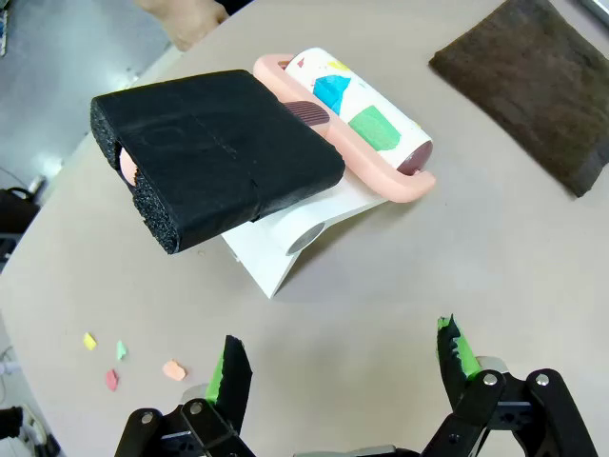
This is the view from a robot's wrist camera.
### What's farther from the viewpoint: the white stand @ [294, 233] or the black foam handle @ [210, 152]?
the white stand

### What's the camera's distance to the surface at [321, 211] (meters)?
0.157 meters

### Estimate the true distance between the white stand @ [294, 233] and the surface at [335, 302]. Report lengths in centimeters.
9.9 centimeters

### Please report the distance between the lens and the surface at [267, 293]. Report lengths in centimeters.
24.4 centimeters

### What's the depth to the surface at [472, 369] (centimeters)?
10.0 centimeters

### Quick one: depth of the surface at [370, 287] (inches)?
9.3 inches

